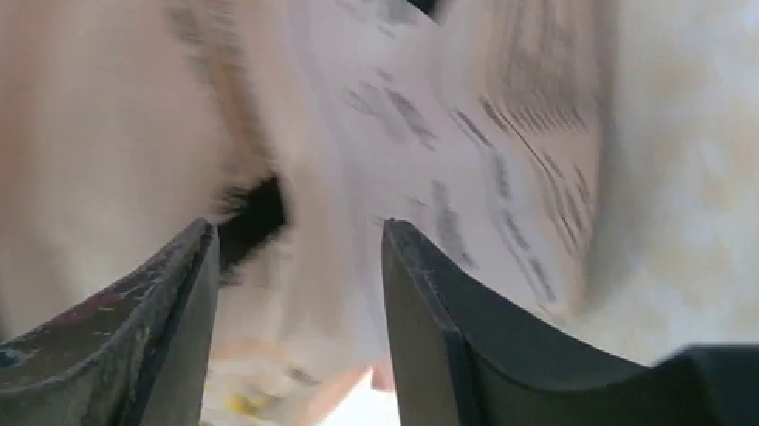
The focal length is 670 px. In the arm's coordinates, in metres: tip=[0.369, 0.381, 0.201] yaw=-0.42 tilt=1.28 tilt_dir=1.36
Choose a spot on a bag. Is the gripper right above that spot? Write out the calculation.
Bag: pixel (254, 27)
Where the gripper would land: (551, 303)
Error right in the picture ≈ -0.022 m
Error up in the picture ≈ 0.060 m
Picture right, in the arm's axes = (cos(yaw), sin(yaw)) = (cos(-0.42), sin(-0.42)) = (0.913, -0.408)
Picture up, in the arm's axes = (-sin(yaw), cos(yaw)) = (0.408, 0.913)
Move = error right × picture right + error up × picture up = -0.022 × (0.913, -0.408) + 0.060 × (0.408, 0.913) = (0.004, 0.064) m
New position = tip + move = (0.369, 0.381) + (0.004, 0.064) = (0.373, 0.445) m
Length of the move = √(0.004² + 0.064²) = 0.064 m
Lined up (within 0.02 m)? 0.064 ≥ 0.02, so no
